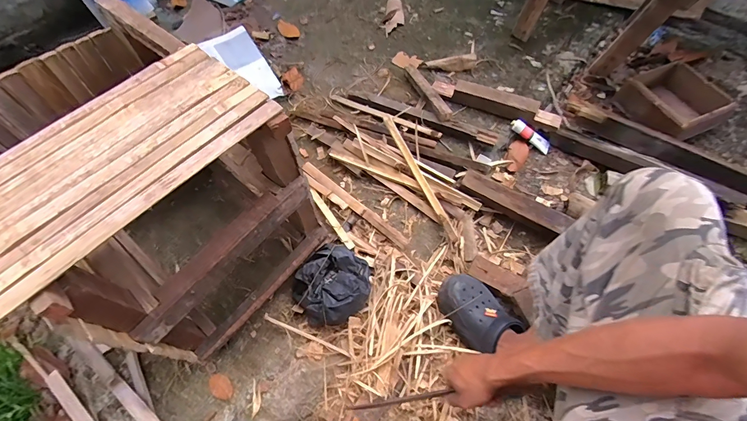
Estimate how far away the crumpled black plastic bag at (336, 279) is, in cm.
79.3
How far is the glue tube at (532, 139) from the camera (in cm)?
105.0
